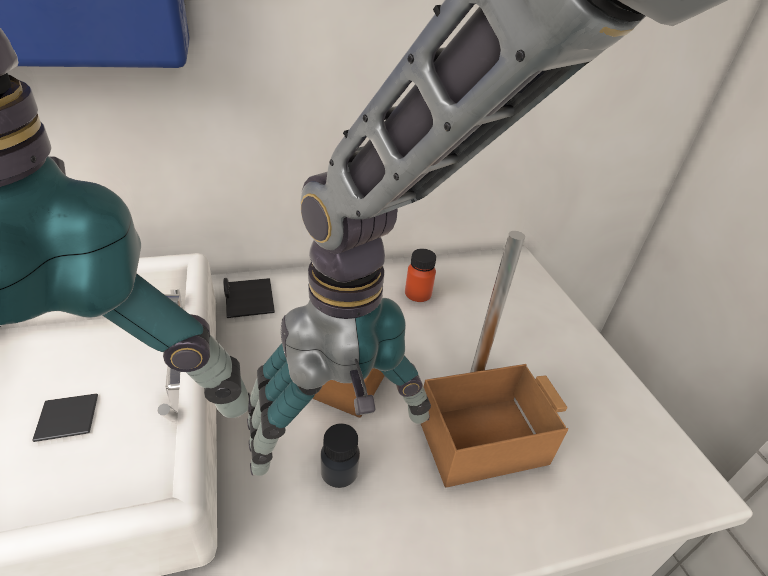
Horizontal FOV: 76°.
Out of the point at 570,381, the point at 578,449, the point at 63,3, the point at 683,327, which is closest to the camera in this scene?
the point at 63,3

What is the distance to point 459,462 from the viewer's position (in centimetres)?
73.5

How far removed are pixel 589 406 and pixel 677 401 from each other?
0.674m

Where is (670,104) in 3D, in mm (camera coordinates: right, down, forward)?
(692, -443, 1187)

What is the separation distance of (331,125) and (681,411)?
1243 mm

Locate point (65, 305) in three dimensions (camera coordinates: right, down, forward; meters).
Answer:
(-0.197, 0.011, 0.304)

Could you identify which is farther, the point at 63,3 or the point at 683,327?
the point at 683,327

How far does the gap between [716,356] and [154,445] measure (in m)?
1.327

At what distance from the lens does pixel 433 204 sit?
1.187 m

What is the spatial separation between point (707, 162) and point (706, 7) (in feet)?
4.060

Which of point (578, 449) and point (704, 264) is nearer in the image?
point (578, 449)

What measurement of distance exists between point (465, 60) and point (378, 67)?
28.47 inches

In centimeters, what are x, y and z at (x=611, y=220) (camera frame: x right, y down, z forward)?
(63.8, -18.9, 137.9)

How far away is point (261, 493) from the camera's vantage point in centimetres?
74.4

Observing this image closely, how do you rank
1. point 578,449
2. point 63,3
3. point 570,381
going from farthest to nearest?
point 570,381
point 578,449
point 63,3

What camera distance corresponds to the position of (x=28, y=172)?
0.277 meters

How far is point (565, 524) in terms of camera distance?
29.30 inches

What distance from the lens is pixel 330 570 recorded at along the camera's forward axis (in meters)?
0.667

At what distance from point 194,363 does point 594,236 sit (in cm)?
127.5

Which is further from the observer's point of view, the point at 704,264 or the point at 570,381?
the point at 704,264

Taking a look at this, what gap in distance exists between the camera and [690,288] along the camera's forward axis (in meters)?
1.333

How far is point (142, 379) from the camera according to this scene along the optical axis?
0.869 m

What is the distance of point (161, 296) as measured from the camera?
371 millimetres
